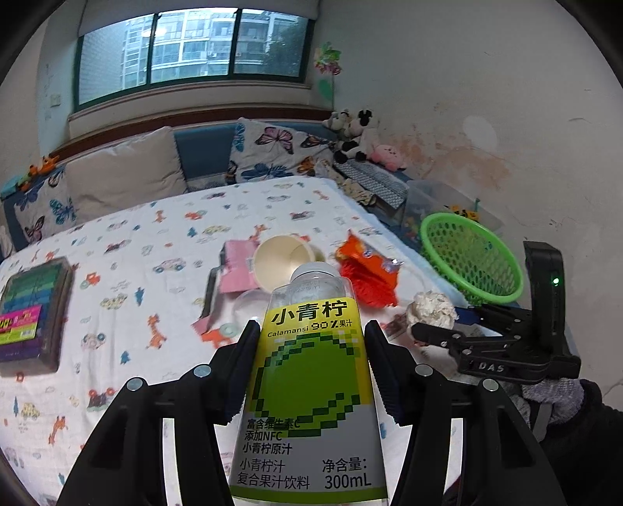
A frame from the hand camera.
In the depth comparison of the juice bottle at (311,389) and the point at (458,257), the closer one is the juice bottle at (311,389).
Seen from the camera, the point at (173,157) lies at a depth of 91.8 centimetres.
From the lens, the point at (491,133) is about 72.9 centimetres away.
